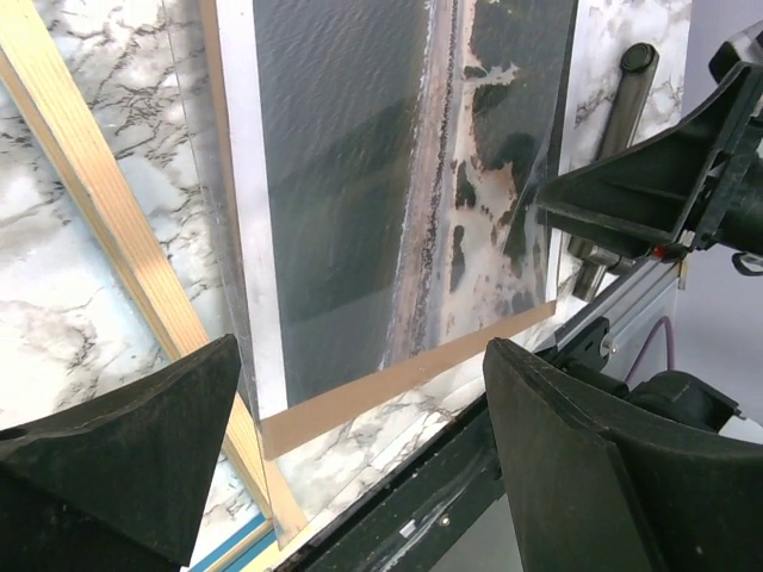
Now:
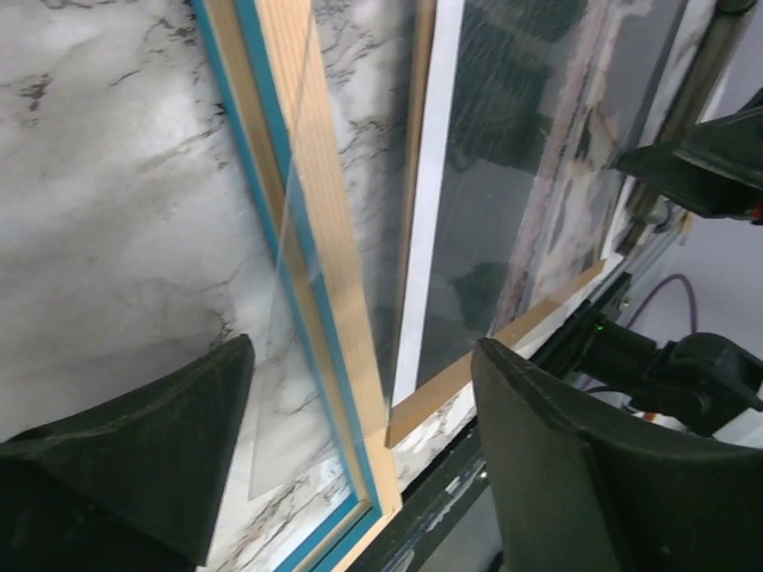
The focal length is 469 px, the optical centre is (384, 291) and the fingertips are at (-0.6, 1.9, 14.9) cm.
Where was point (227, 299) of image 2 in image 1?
[85, 319]
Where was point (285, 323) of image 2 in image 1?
[147, 341]
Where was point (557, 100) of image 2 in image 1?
[409, 159]
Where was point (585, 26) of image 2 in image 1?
[425, 99]
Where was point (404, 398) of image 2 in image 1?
[275, 414]
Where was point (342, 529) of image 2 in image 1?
[246, 546]
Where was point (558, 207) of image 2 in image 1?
[450, 250]
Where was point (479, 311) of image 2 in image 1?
[362, 340]
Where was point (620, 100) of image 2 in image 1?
[506, 154]
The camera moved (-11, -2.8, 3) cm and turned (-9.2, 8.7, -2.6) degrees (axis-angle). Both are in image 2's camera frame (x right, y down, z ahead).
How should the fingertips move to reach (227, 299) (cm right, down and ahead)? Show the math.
In image 1: (85, 319)
Lens distortion: small
Corrected for the turn = (85, 319) rotated by (9.2, -8.7, 2.6) degrees = (-29, 225)
Disparity in x = -29 − 227 = -256 px
Pixels from centre = -29 − 384 = -413 px
Depth = (focal length × move right − pixels from centre × move ahead) / disparity = (469 × (-11) − (-413) × 3) / (-256) = (-5159 − (-1239)) / (-256) = -3920 / (-256) = 15.3 cm
Right of the camera = (x − centre x) × depth / focal length = (227 − 384) × 15.3 / 469 = -5.1 cm
Down from the camera = (y − centre y) × depth / focal length = (299 − 291) × 15.3 / 469 = 0.3 cm
Offset = (right, down, depth) − fingertips = (-5.1, 0.3, 15.3) − (-0.6, 1.9, 14.9) = (-4.5, -1.6, 0.4) cm
Between the fingers? maybe
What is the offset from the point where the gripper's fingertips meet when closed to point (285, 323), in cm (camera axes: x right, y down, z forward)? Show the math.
In image 1: (147, 341)
Lens distortion: small
Corrected for the turn = (147, 341) rotated by (9.2, -8.7, 2.6) degrees = (50, 253)
Disparity in x = 50 − 285 = -235 px
Pixels from centre = 50 − 384 = -334 px
Depth = (focal length × move right − pixels from centre × move ahead) / disparity = (469 × (-11) − (-334) × 3) / (-235) = (-5159 − (-1002)) / (-235) = -4157 / (-235) = 17.7 cm
Right of the camera = (x − centre x) × depth / focal length = (285 − 384) × 17.7 / 469 = -3.7 cm
Down from the camera = (y − centre y) × depth / focal length = (323 − 291) × 17.7 / 469 = 1.2 cm
Offset = (right, down, depth) − fingertips = (-3.7, 1.2, 17.7) − (-0.6, 1.9, 14.9) = (-3.1, -0.7, 2.8) cm
Between the fingers? no
